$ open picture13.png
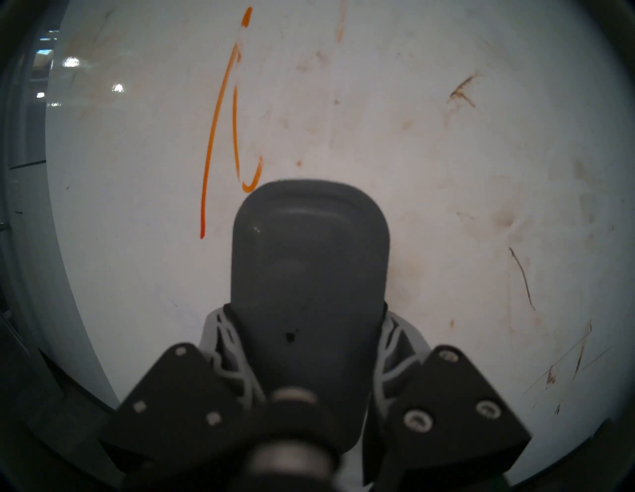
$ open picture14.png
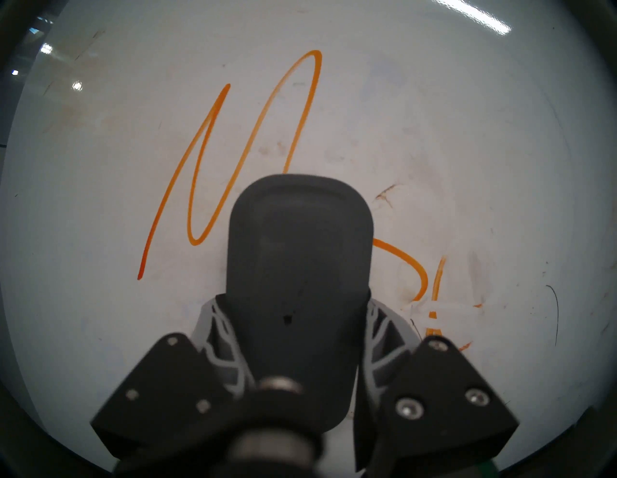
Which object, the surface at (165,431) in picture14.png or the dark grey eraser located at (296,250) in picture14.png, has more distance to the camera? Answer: the dark grey eraser located at (296,250) in picture14.png
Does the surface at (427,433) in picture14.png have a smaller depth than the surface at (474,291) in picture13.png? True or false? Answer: true
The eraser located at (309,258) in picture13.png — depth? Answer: 8.2 cm
